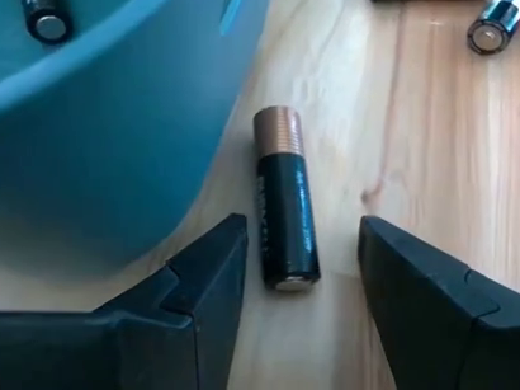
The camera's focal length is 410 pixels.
(1) If the arm must grab whichever item is horizontally nearer the left edge of the image, which does it take, the black battery at (491, 32) or the dark copper-ended battery at (50, 26)?
Solution: The dark copper-ended battery
(2) If a person looks straight into the lens, is the dark copper-ended battery at (50, 26) on their left side relative to the copper-tipped battery at (292, 273)?
Solution: No
(3) Rotate the picture so its right edge becomes the top. Is the black battery at (491, 32) now below or above the copper-tipped battery at (292, 273)?
Solution: Above
